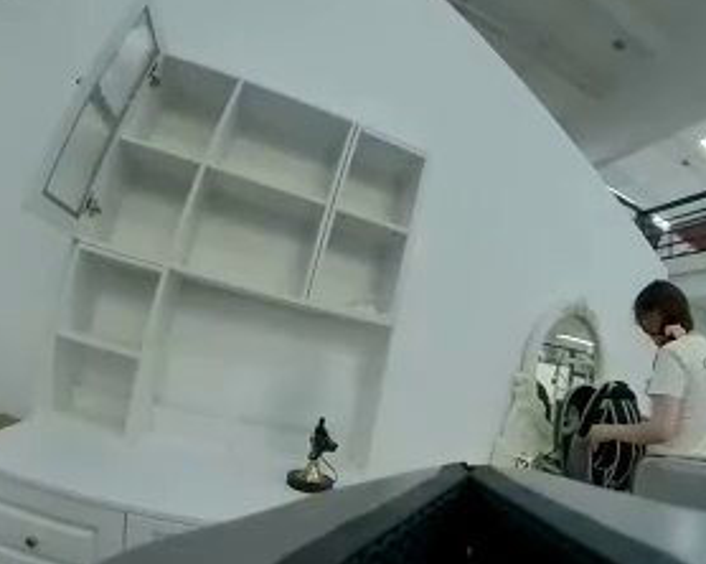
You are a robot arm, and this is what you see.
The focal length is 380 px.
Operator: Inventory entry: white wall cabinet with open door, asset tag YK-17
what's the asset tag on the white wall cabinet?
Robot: The white wall cabinet's asset tag is YK-17.
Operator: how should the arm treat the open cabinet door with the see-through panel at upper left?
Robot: Gently, swing it on its hinges
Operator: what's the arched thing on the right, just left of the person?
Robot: A mirror
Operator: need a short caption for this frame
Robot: White shelving unit and a person nearby
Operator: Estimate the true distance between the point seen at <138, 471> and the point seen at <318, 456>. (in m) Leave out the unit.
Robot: 0.48
